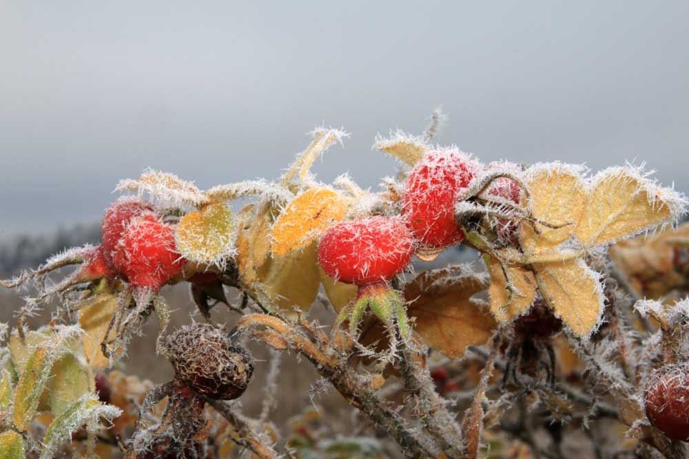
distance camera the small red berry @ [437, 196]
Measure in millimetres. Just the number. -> 224
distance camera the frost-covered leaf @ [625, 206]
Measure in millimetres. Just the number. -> 227
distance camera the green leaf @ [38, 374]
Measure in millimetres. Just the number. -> 249
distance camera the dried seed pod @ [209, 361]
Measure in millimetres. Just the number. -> 232
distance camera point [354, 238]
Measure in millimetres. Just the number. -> 224
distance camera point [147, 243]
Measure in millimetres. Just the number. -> 237
